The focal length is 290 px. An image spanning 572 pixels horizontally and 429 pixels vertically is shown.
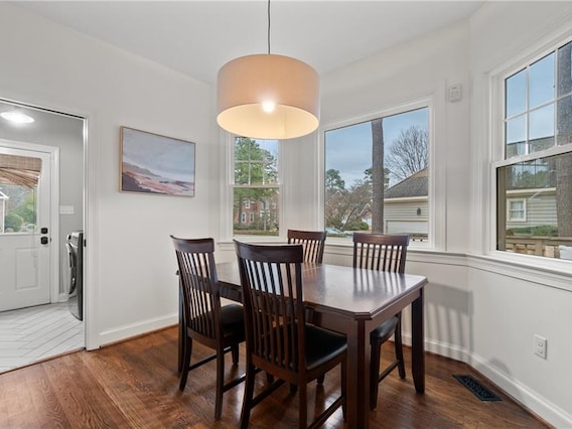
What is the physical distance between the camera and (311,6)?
218 cm

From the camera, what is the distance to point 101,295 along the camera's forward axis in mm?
2569

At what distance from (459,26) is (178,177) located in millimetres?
2929

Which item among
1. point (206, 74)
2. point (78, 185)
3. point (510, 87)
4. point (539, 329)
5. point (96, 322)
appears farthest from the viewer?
point (78, 185)

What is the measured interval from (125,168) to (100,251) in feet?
2.62

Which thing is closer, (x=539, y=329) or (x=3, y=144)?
(x=539, y=329)

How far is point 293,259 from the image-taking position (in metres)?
1.32

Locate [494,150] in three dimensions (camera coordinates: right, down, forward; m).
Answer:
(1.56, -0.48, 2.20)

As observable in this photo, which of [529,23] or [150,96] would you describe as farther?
[150,96]

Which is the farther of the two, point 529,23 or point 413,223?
point 413,223

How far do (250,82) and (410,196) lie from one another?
190 cm

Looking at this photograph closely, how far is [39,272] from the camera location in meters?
3.62

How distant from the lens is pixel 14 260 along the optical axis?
344 centimetres

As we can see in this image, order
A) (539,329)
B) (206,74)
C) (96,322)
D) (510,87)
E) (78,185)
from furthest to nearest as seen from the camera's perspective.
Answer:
1. (78,185)
2. (206,74)
3. (96,322)
4. (510,87)
5. (539,329)

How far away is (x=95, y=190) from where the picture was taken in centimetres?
254

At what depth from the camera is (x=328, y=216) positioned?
3.30m

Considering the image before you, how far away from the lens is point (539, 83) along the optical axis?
6.22 ft

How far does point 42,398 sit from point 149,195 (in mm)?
1768

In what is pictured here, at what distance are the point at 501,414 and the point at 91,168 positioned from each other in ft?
11.4

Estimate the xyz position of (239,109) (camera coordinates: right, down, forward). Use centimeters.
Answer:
(-33, -75, 204)

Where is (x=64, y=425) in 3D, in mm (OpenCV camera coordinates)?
(-1234, 1176, 1584)

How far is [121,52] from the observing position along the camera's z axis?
8.89ft

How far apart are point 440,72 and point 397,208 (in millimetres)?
1233
